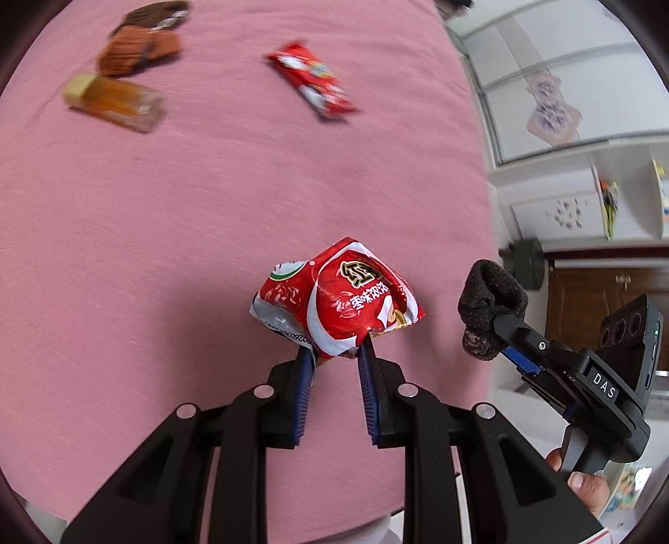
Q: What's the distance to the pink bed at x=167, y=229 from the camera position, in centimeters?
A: Around 14.9 centimeters.
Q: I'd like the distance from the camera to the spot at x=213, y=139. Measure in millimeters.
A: The camera is 161 millimeters from the spot at x=213, y=139.
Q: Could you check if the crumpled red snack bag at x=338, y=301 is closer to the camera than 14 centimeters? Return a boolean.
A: True
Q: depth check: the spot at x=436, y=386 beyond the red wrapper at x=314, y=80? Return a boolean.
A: True
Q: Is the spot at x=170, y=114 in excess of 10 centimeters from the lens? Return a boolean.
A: True
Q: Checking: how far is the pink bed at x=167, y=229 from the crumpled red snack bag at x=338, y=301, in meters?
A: ~0.133 meters
